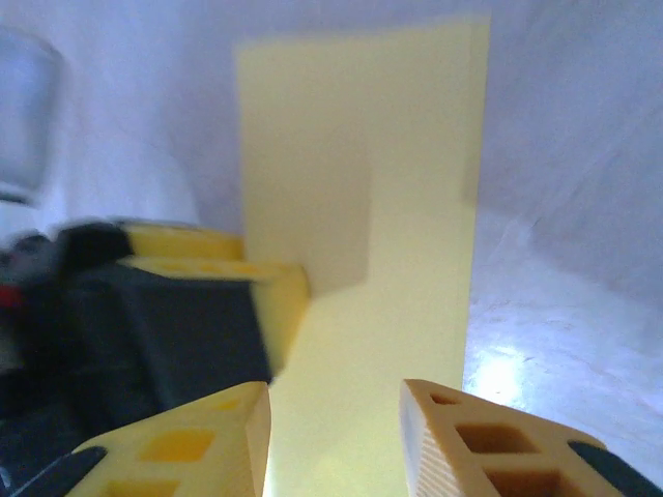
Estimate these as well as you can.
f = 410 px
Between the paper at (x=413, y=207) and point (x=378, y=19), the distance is 0.064 metres.
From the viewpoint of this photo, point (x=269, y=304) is 0.128 metres away.
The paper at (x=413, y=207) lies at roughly 0.140 metres from the camera.
